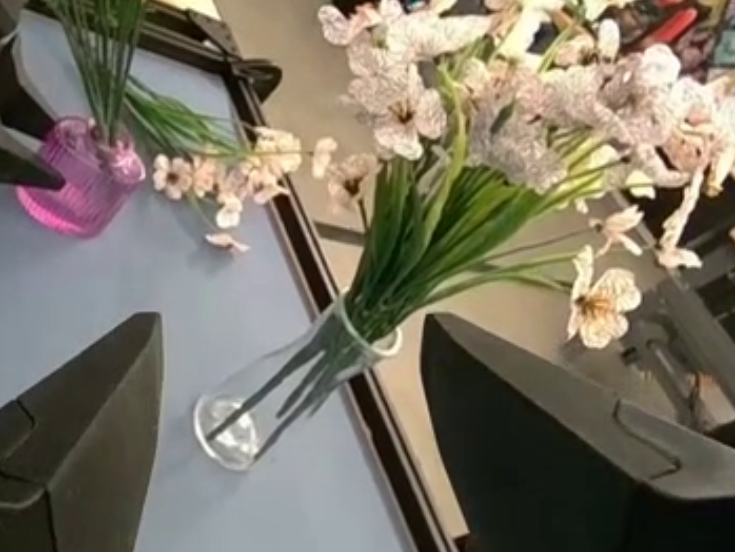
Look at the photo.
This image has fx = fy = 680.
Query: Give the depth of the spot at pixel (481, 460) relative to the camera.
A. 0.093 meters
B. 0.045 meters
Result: A
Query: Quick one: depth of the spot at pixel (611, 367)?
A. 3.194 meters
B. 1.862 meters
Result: A
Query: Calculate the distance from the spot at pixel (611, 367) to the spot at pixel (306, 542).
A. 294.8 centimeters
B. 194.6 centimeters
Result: A
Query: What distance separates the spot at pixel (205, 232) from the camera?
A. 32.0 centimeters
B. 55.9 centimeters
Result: B
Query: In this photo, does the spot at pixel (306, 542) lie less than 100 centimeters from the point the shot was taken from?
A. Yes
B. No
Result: A
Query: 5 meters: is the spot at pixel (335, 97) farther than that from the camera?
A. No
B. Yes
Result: A
